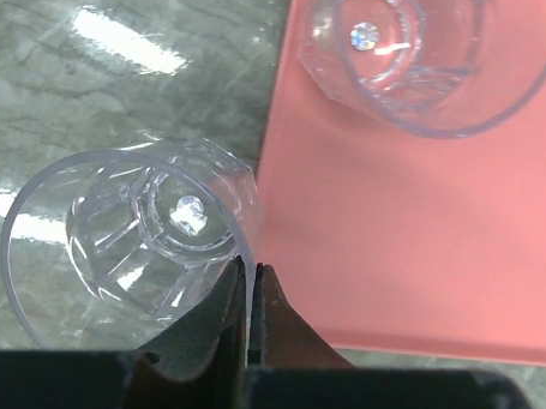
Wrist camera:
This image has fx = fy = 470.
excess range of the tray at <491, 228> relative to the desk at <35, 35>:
6.2 centimetres
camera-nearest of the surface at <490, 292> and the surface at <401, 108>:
the surface at <401, 108>
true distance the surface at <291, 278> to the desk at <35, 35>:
17.3 centimetres
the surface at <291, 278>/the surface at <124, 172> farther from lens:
the surface at <291, 278>
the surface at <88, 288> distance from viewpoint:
22.6 centimetres
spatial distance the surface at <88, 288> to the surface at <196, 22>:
13.8 centimetres
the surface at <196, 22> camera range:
22.4 centimetres
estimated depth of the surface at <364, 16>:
23.4 centimetres
